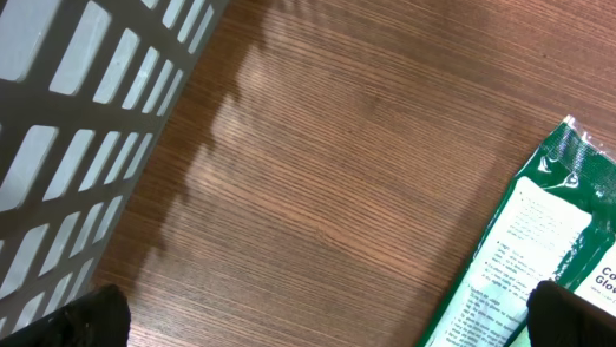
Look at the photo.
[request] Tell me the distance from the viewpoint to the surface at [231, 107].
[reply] 25.2cm.
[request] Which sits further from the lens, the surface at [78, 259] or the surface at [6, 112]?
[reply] The surface at [78, 259].
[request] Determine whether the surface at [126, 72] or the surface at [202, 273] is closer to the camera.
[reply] The surface at [126, 72].
